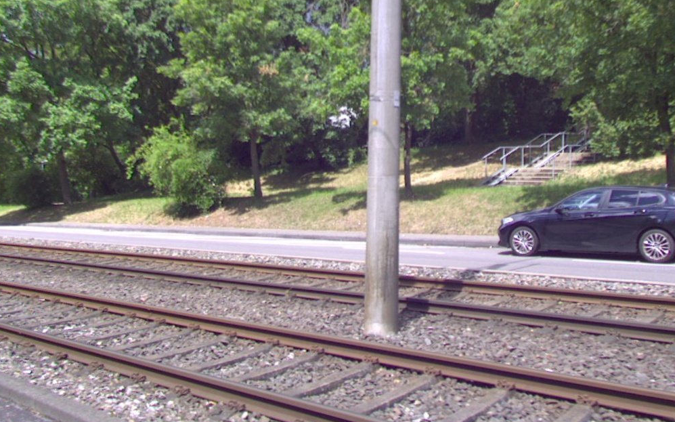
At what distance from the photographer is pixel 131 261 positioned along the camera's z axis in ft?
49.1

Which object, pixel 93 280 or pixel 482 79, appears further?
pixel 482 79

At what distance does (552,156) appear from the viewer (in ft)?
97.4

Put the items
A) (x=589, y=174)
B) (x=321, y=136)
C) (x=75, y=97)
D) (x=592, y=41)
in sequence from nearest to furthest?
1. (x=592, y=41)
2. (x=589, y=174)
3. (x=75, y=97)
4. (x=321, y=136)

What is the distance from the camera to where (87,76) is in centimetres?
3749

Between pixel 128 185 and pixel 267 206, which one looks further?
pixel 128 185

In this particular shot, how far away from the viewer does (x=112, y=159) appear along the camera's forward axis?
57.1 m

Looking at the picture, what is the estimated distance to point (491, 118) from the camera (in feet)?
126

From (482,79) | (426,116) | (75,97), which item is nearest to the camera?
(426,116)

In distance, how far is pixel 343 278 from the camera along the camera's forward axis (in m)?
11.0

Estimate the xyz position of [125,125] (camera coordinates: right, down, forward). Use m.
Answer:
(-12.78, -5.04, 41.53)

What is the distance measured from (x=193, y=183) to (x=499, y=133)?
19312 mm

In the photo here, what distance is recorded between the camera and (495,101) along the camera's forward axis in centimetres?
3862

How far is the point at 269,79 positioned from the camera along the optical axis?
2585 centimetres

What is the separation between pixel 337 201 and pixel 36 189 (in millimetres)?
22771

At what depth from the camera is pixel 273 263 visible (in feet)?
42.9

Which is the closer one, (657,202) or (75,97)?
(657,202)

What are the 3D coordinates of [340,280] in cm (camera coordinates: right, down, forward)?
(6, 110, 1105)

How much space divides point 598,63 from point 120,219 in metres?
22.9

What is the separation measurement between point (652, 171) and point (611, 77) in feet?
29.3

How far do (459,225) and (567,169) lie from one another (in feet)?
32.2

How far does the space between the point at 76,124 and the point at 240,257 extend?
23.9m

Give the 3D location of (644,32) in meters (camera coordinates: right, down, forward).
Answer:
(7.02, -3.95, 14.97)
